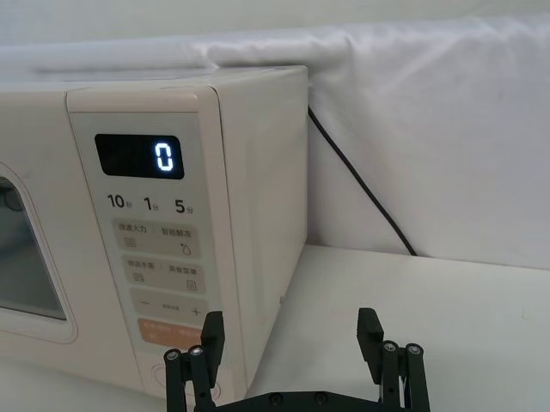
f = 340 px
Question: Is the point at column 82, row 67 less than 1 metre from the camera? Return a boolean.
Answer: True

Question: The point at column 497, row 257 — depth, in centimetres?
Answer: 45.3 centimetres.

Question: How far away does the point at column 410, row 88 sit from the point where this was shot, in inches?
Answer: 15.4 inches.

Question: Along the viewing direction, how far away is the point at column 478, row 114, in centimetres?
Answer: 38.2 centimetres.

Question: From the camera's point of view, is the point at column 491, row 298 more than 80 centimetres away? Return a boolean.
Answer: False

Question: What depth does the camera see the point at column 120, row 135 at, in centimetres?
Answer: 18.2 centimetres.

